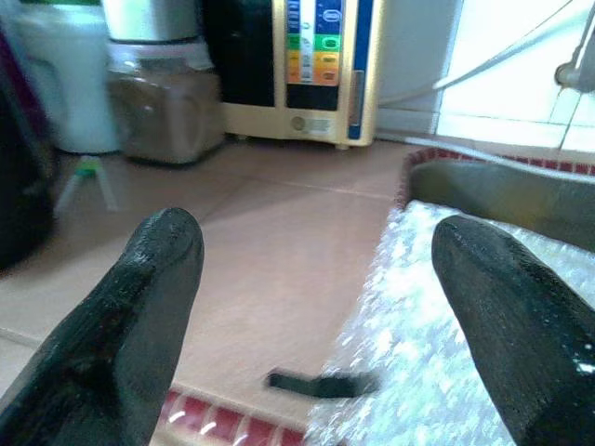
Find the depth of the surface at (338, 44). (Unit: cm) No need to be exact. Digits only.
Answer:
45
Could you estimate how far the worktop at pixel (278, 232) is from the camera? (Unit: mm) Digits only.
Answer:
359
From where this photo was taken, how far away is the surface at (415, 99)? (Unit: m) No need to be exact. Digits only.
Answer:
0.61
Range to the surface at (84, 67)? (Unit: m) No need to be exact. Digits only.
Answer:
0.44
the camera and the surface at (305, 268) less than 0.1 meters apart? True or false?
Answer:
False
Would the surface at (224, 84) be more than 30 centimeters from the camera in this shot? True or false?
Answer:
True
